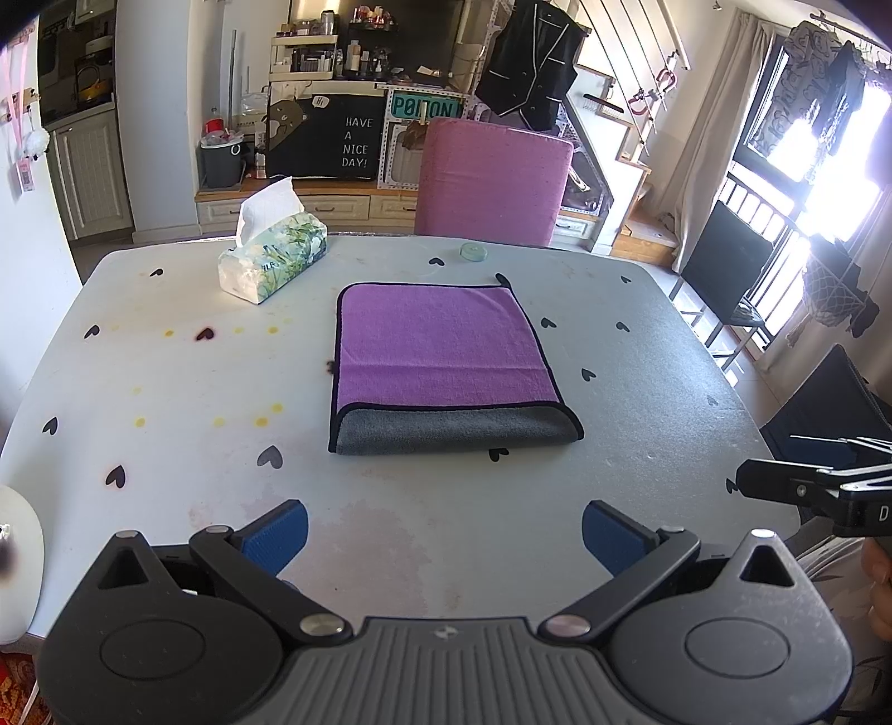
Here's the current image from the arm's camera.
Depth estimate for the towel, please.
A) 30.4 in
B) 20.9 in

B

Ignore everything else; how wide is the towel?
A) 11.5 in
B) 23.3 in
C) 5.7 in
D) 47.0 in

A

